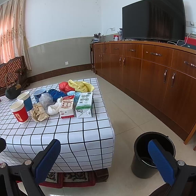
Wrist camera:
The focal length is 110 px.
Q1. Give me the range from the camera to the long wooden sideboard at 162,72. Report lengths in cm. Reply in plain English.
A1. About 81.5cm.

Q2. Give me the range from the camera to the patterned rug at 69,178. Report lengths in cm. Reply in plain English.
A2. About 44.6cm.

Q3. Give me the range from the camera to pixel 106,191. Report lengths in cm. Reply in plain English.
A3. About 43.0cm.

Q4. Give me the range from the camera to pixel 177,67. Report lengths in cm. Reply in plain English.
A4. About 64.6cm.

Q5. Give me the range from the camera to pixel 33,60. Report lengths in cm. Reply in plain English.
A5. About 229.9cm.

